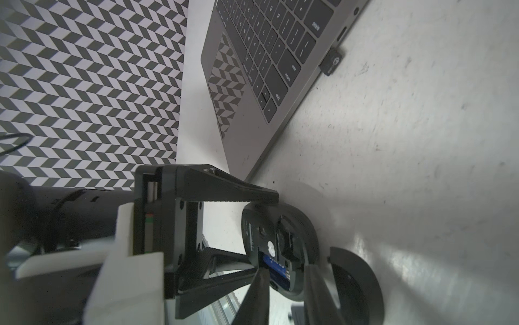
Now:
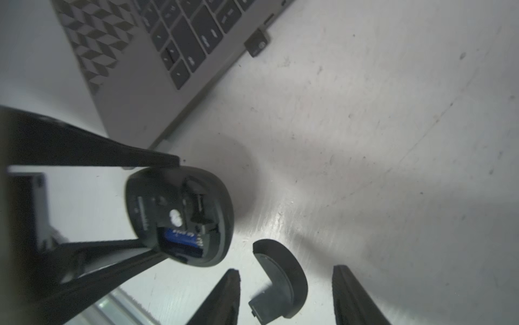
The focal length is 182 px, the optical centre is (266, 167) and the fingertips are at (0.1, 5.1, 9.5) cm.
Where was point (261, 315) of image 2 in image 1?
out of view
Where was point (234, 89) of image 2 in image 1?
[312, 111]
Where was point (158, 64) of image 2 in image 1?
[257, 106]
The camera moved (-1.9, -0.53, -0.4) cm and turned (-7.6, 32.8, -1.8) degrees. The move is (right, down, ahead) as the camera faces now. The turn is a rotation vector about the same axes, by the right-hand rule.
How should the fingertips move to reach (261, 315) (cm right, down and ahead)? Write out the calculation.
In image 1: out of view, so can't triangulate
Estimated depth ≈ 13.1 cm
Right of the camera ≈ -0.4 cm
Down from the camera ≈ 9.9 cm
Offset = (right, down, depth) - fingertips = (-0.4, 9.9, 13.1) - (0.1, 5.1, 9.5) = (-0.5, 4.8, 3.6) cm
Between the fingers? no
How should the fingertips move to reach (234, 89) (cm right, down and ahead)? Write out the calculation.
In image 1: (312, 111)
Lens distortion: small
Without the rotation = (312, 111) rotated by (7.6, -32.8, 1.8) degrees = (207, 81)
Parallax in x = 207 - 234 = -27 px
Pixels from centre = 207 - 266 = -59 px
Depth = (focal length * move right - pixels from centre * move ahead) / parallax = (182 * (-1.9) - (-59) * (-0.4)) / (-27) = (-345.8 - 23.6) / (-27) = -369.4 / (-27) = 13.7 cm
Right of the camera ≈ -2.4 cm
Down from the camera ≈ -5.4 cm
Offset = (right, down, depth) - fingertips = (-2.4, -5.4, 13.7) - (0.1, 5.1, 9.5) = (-2.5, -10.5, 4.2) cm
Between the fingers? no
